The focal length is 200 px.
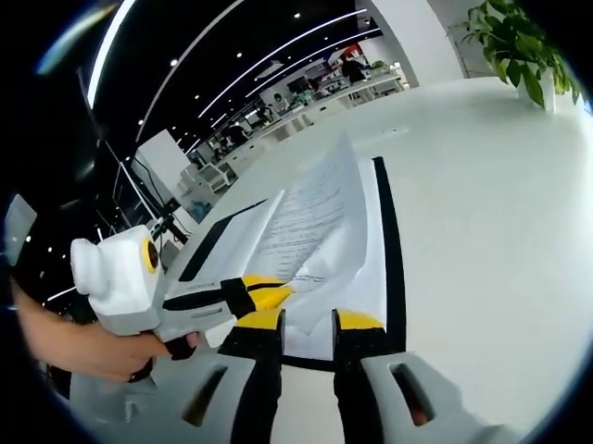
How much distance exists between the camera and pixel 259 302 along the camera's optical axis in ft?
0.507

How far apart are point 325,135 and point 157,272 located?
0.654 metres

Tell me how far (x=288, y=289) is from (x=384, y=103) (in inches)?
31.75

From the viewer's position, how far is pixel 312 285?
180 millimetres

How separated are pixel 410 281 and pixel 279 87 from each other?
6434 mm

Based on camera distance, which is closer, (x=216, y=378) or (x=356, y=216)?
(x=216, y=378)

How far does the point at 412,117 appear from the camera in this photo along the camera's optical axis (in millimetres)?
386

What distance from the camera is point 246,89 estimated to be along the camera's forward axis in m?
4.616

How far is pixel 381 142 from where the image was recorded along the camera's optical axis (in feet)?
1.187

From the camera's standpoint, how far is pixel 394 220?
196 millimetres

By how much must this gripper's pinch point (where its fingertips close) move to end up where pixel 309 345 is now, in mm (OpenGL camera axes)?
(-1, -33, -10)

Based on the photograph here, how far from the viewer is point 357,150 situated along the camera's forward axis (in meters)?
0.391

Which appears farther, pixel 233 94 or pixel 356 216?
pixel 233 94

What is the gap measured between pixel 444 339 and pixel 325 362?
0.298ft

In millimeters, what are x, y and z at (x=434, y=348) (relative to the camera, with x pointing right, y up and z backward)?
(87, -83, -91)

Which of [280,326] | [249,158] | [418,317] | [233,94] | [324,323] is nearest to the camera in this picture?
[280,326]

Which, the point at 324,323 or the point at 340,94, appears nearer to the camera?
the point at 324,323

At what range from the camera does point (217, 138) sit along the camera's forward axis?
457.3cm

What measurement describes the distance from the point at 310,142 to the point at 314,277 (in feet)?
1.919

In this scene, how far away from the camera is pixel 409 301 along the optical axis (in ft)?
0.422

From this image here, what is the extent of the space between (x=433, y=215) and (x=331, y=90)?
4.634 meters

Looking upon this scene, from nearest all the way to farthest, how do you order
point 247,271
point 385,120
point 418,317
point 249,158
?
point 418,317
point 247,271
point 385,120
point 249,158

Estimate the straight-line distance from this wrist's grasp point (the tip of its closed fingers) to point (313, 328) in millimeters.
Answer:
30

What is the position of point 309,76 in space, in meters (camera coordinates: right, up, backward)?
(0.104, 3.753, -3.838)

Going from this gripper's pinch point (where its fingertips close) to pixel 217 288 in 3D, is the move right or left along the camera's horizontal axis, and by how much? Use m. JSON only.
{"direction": "left", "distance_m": 0.087}

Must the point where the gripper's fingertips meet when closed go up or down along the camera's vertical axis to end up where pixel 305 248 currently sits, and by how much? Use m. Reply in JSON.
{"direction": "up", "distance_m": 0.036}

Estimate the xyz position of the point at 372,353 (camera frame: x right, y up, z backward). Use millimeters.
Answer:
(27, -51, -63)
